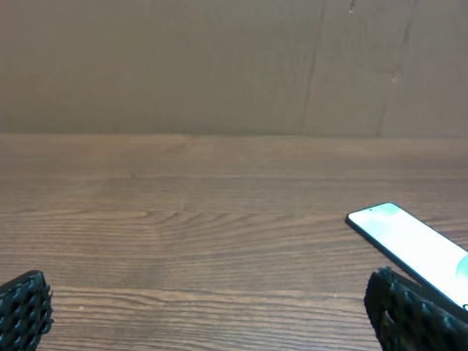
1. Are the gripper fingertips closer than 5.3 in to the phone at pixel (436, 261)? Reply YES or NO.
NO.
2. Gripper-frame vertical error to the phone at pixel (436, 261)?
Down: 5.6 in.
